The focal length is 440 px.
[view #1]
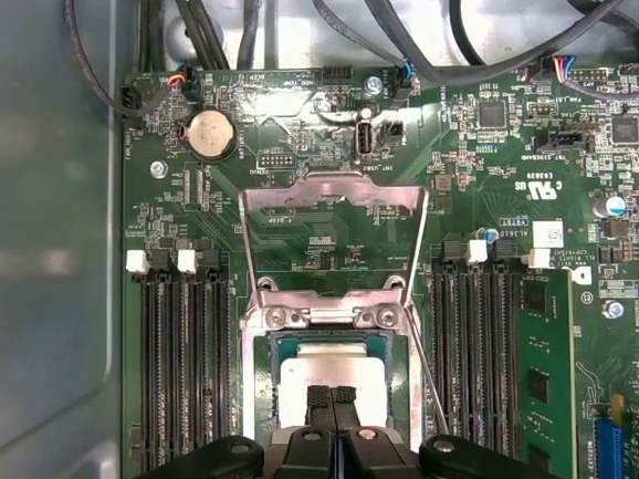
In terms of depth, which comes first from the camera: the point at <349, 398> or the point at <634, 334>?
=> In this photo, of the point at <349, 398> and the point at <634, 334>, the one closer to the camera is the point at <349, 398>.
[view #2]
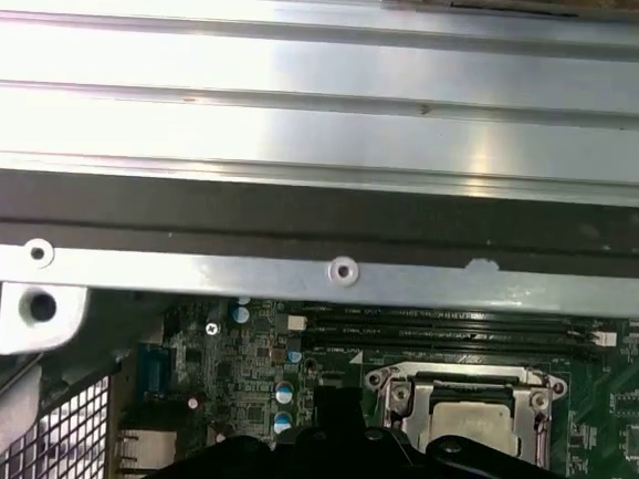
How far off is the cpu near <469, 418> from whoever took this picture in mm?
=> In this image, the depth of the cpu near <469, 418> is roughly 214 mm.
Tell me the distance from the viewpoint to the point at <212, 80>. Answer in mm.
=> Relative to the camera, the point at <212, 80> sits at a depth of 244 mm.
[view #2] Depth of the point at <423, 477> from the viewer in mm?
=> In camera coordinates, the point at <423, 477> has a depth of 96 mm.
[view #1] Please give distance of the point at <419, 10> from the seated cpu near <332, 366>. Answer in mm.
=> The point at <419, 10> and the seated cpu near <332, 366> sit about 168 mm from each other.
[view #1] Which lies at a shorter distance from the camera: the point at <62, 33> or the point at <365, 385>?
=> Between the point at <62, 33> and the point at <365, 385>, the one that comes first in depth is the point at <62, 33>.
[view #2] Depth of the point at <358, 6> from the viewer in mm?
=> The scene depth at the point at <358, 6> is 249 mm.
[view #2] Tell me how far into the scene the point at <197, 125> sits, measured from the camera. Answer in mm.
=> The picture puts the point at <197, 125> at a depth of 245 mm.
